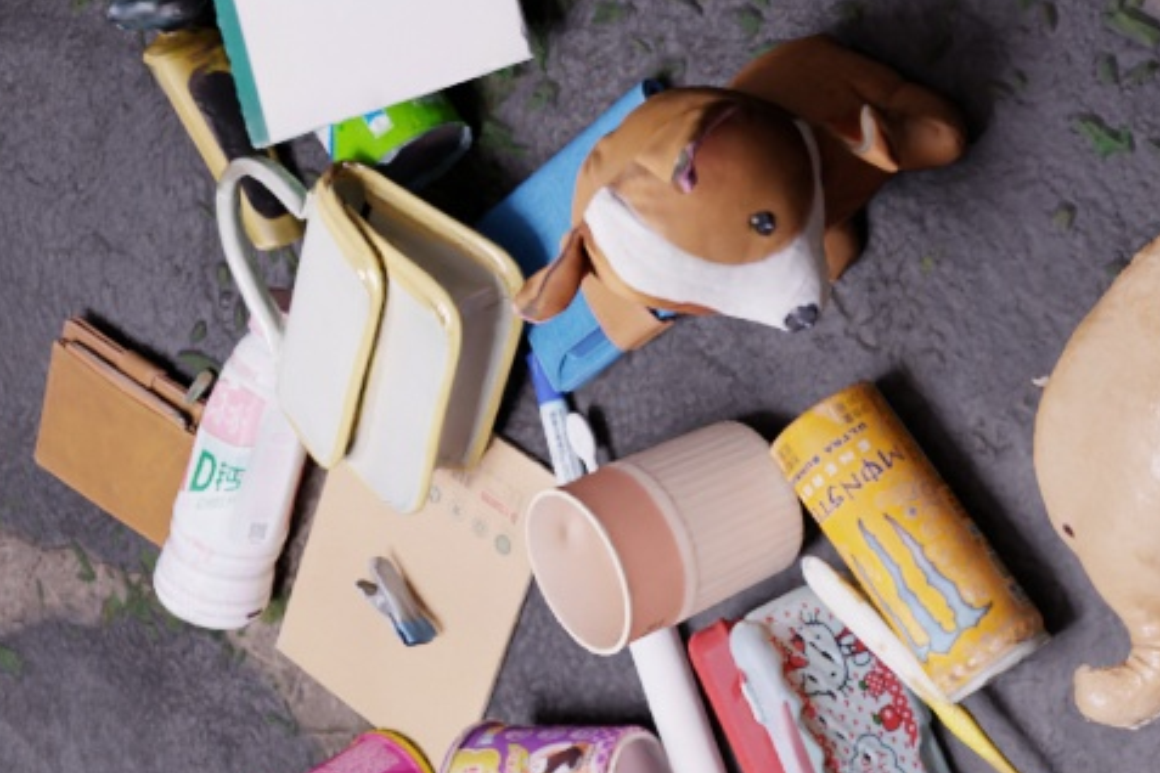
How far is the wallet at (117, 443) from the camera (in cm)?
133.6
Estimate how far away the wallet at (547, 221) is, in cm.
109.3
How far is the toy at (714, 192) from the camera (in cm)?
94.3
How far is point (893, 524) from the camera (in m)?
0.985
